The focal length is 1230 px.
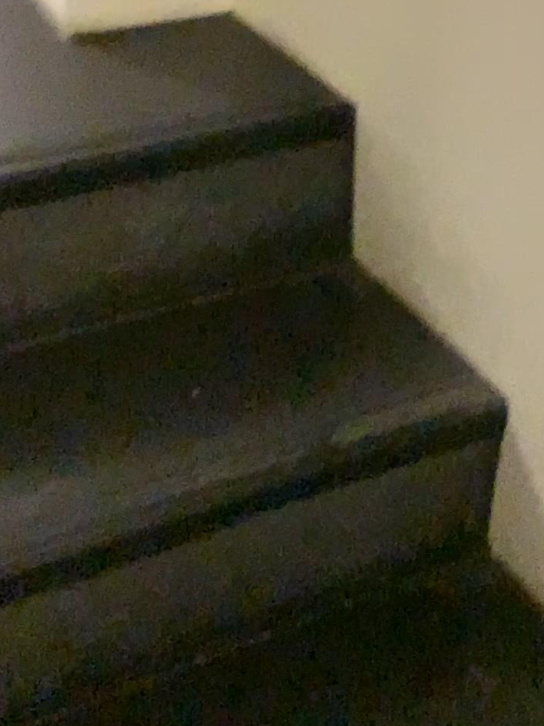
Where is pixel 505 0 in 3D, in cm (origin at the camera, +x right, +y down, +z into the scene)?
(17, -27, 89)

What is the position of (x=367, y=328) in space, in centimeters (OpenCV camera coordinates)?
(9, -3, 115)

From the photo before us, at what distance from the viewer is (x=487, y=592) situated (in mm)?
1108

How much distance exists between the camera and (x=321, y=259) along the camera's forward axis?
1.23m

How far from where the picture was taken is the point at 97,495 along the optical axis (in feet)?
3.16

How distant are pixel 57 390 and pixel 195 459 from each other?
157mm

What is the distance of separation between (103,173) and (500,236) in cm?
36

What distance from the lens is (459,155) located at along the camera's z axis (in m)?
1.02

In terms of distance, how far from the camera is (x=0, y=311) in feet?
3.65

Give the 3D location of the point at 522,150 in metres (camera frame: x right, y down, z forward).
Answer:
(0.19, -0.16, 0.92)

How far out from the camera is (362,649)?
3.54 ft

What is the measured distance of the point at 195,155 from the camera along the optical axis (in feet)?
3.67

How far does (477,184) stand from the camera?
39.5 inches

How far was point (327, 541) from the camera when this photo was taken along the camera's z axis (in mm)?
1061
